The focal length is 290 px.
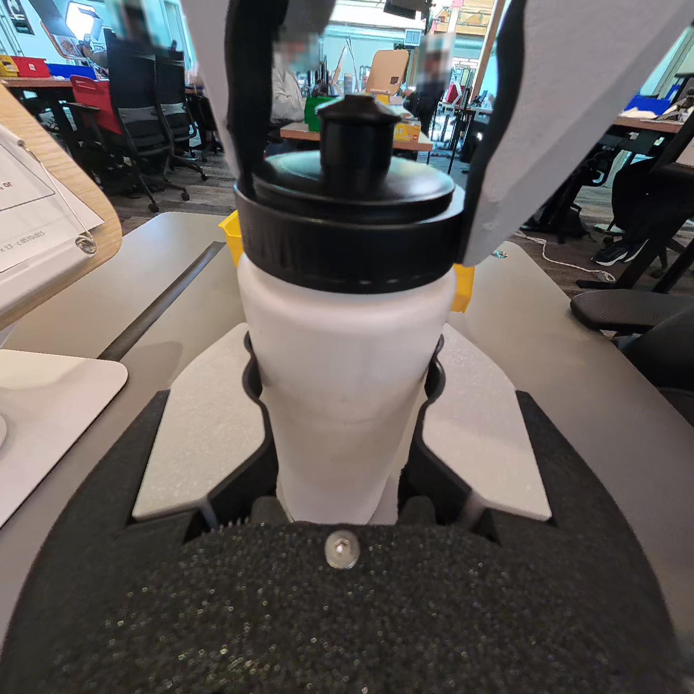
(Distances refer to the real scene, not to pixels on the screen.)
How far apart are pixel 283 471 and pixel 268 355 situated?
8.1 centimetres

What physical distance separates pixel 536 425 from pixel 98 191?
0.342 metres

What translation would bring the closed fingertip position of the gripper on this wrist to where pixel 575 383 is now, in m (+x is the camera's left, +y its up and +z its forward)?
(-0.252, -0.050, 0.175)

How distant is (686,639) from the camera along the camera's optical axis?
16.8cm

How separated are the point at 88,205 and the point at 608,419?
0.497 meters

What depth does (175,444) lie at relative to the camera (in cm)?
7.1

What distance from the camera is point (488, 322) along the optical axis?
15.52 inches

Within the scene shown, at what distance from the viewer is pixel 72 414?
24.6 centimetres

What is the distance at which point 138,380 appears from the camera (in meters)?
0.282

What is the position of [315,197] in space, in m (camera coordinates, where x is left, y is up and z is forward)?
(0.007, 0.032, 0.062)

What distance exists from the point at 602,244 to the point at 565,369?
3194mm

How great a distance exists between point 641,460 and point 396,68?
8.439ft

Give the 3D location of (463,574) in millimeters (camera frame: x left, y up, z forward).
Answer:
(-18, -36, 46)

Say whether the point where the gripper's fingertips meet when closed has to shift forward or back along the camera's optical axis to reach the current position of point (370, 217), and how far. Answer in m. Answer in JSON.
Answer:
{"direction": "back", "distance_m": 0.080}

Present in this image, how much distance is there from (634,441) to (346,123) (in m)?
0.359

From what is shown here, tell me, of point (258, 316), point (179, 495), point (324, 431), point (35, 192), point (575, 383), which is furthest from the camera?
point (575, 383)

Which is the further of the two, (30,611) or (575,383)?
(575,383)

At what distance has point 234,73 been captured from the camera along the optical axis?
67 millimetres

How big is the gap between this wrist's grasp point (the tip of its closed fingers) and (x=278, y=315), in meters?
0.067

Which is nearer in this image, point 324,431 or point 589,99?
point 589,99

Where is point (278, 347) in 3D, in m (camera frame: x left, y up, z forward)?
(0.020, 0.000, 0.087)

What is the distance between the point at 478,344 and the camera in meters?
0.357

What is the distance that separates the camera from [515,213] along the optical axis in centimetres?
6.2

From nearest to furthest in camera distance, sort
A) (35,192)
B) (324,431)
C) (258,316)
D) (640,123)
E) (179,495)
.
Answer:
(179,495)
(258,316)
(324,431)
(35,192)
(640,123)

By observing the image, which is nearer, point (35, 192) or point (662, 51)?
point (662, 51)

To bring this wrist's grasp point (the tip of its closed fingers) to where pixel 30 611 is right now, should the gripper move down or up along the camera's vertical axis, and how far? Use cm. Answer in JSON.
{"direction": "down", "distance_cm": 5.1}

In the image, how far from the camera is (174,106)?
2.739m
